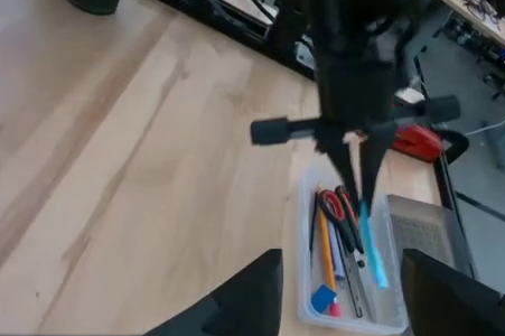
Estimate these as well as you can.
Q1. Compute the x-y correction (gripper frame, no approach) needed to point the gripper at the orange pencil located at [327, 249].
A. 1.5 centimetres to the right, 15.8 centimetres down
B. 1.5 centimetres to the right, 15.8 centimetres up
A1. A. 1.5 centimetres to the right, 15.8 centimetres down

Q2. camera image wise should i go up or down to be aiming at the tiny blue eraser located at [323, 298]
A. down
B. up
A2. A. down

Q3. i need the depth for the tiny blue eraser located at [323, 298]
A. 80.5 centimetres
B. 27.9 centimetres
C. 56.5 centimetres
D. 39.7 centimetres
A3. D. 39.7 centimetres

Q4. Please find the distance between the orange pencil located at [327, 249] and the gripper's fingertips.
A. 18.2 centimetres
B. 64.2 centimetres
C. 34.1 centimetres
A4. C. 34.1 centimetres

